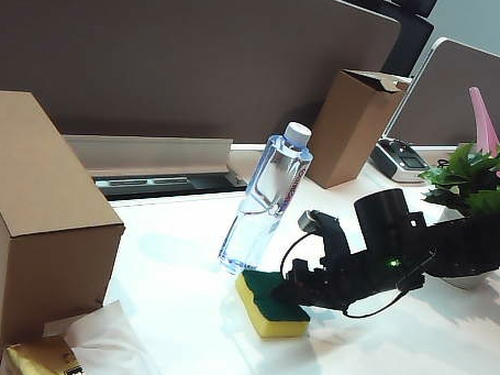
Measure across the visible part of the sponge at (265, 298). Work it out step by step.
True span ≈ 11.1 cm
Opposite edges: (246, 269), (291, 337)
Span in the image = √((291 − 246)² + (337 − 269)²) = 82 px
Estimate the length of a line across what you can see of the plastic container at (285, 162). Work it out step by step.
True span ≈ 5.9 cm
Opposite edges: (246, 188), (286, 208)
Span in the image = √((286 − 246)² + (208 − 188)²) = 45 px
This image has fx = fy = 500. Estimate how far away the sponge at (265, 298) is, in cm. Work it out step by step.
Distance from the camera = focal length × true span ÷ span in the image = 500 × 11.1 ÷ 82 = 67.7 cm
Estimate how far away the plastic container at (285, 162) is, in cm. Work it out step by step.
Distance from the camera = focal length × true span ÷ span in the image = 500 × 5.9 ÷ 45 = 65.6 cm
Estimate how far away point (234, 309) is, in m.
0.66
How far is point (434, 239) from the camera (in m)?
0.53
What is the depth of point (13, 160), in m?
0.44
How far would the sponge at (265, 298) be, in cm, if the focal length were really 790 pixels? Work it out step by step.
Distance from the camera = focal length × true span ÷ span in the image = 790 × 11.1 ÷ 82 = 106.9 cm
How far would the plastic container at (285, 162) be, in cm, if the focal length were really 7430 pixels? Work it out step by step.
Distance from the camera = focal length × true span ÷ span in the image = 7430 × 5.9 ÷ 45 = 974.2 cm
